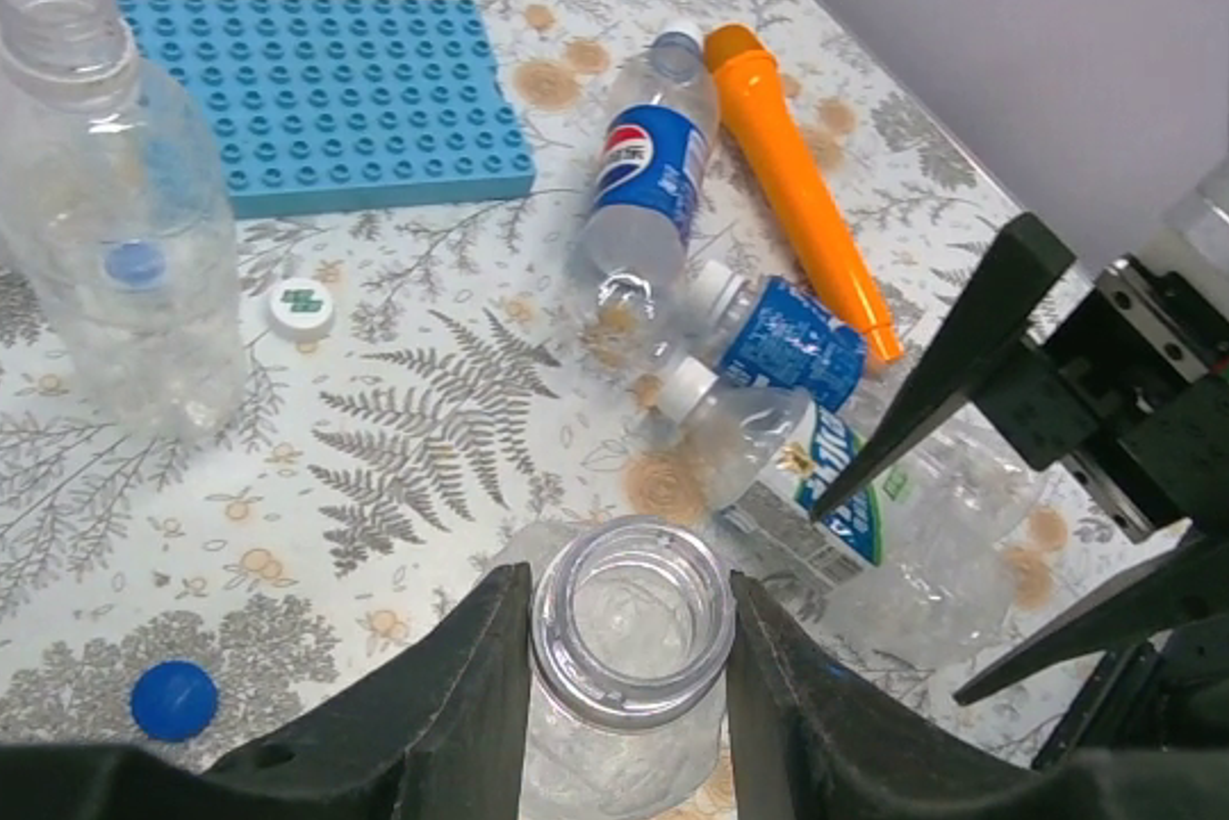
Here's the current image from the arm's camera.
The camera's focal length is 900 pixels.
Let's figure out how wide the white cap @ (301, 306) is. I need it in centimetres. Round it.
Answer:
3 cm
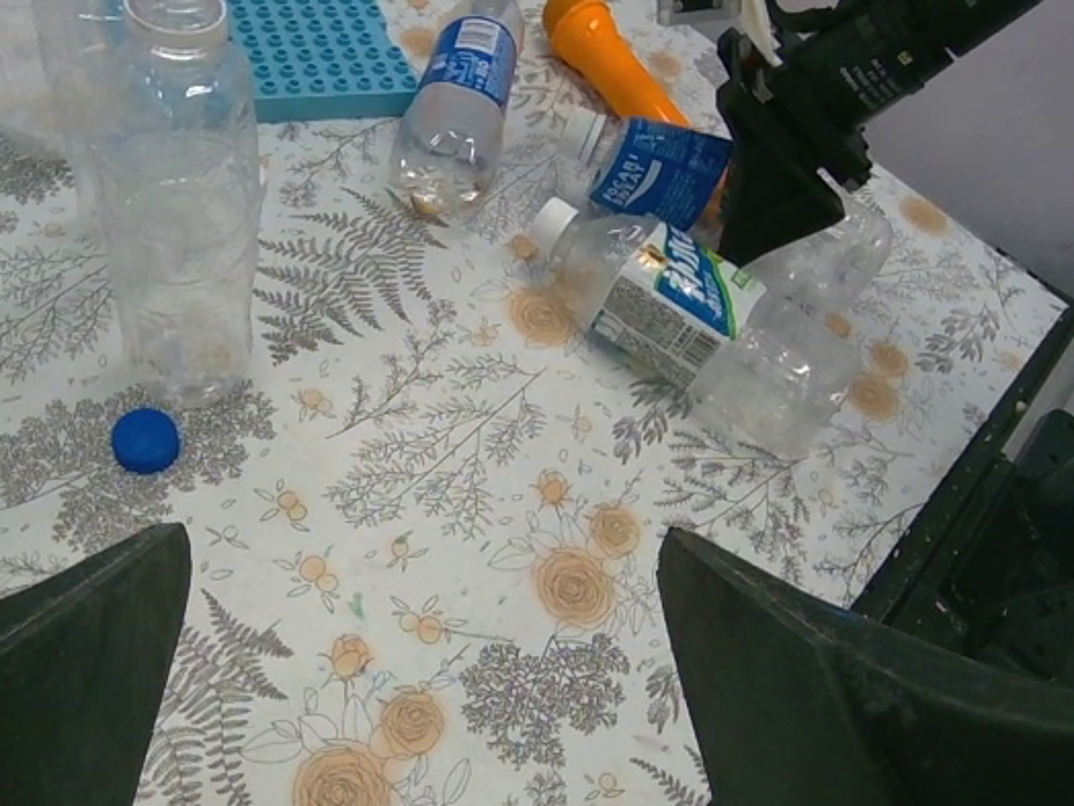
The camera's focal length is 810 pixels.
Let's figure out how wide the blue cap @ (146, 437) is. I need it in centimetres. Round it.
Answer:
3 cm
